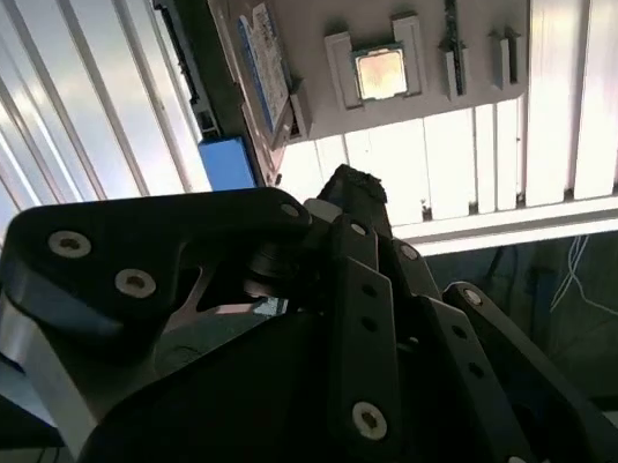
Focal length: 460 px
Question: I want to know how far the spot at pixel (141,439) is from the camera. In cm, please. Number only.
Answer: 5.9

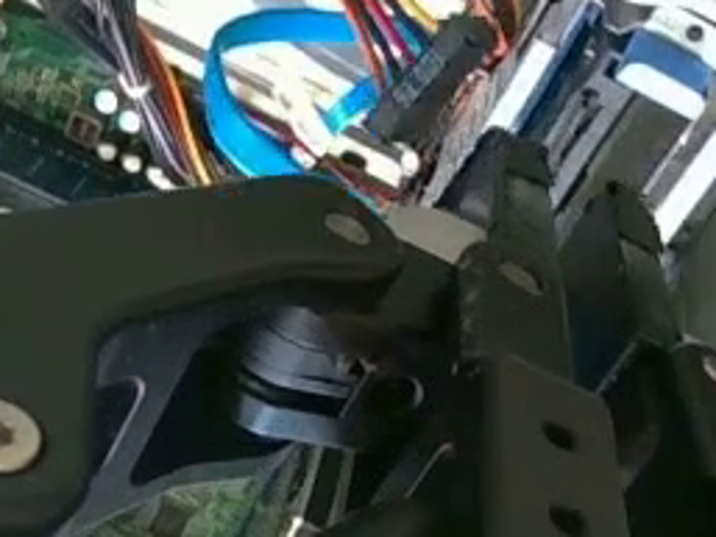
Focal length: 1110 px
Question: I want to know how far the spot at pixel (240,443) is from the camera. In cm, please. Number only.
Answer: 11.4

